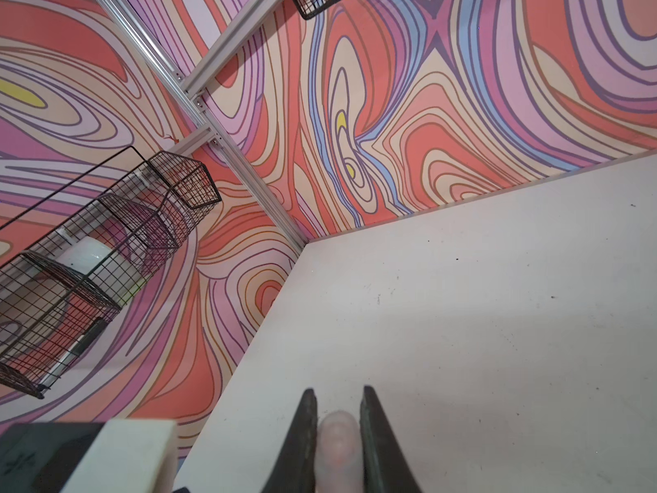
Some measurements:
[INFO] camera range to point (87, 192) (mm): 505
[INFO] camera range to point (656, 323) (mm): 254
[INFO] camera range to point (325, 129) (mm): 594
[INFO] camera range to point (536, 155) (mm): 465
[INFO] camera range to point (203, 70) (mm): 582
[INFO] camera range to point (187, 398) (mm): 575
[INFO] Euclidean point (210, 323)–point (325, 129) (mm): 477
